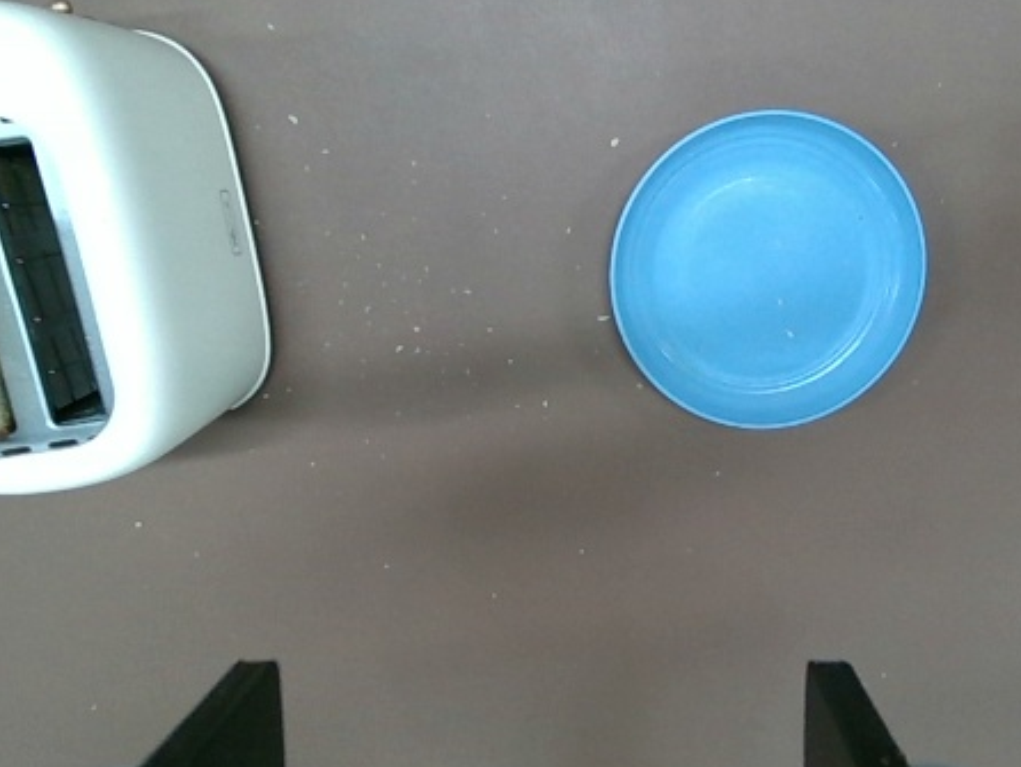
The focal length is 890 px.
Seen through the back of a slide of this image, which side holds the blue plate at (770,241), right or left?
left
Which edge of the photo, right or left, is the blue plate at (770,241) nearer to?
right
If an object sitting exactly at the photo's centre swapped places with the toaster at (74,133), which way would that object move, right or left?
left
